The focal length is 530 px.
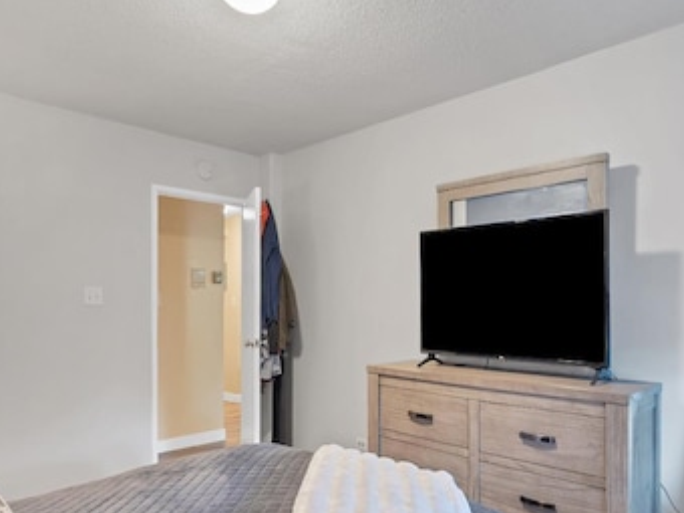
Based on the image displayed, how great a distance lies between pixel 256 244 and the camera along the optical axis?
11.8 ft

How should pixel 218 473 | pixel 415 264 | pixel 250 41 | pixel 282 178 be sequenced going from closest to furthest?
pixel 218 473, pixel 250 41, pixel 415 264, pixel 282 178

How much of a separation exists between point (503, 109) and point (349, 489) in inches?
88.3

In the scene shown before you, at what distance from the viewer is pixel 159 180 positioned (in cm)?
397

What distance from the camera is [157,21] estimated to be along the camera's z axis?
2471 millimetres

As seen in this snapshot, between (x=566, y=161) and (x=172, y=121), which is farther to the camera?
(x=172, y=121)

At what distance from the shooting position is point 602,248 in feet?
6.67

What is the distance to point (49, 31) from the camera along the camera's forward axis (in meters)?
2.63

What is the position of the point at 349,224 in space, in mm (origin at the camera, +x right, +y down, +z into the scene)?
(78, -199, 3759)

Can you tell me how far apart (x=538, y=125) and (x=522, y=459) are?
1647 mm

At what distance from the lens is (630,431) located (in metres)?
1.72

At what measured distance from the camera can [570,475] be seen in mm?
1855

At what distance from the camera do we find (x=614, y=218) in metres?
2.32

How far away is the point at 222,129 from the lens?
387 centimetres

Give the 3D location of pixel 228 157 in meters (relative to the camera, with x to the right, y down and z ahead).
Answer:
(-0.82, -0.71, 4.31)

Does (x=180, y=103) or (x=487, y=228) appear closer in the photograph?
(x=487, y=228)

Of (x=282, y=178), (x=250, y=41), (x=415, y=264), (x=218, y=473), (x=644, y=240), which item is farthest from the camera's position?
(x=282, y=178)

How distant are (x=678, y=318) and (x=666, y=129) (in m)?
0.81

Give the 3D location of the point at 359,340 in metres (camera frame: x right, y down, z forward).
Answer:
(0.14, 0.59, 3.61)

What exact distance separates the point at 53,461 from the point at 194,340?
1715 mm

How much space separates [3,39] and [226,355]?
3.57 metres

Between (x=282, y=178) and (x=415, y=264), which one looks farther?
(x=282, y=178)

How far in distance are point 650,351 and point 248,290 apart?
248 centimetres
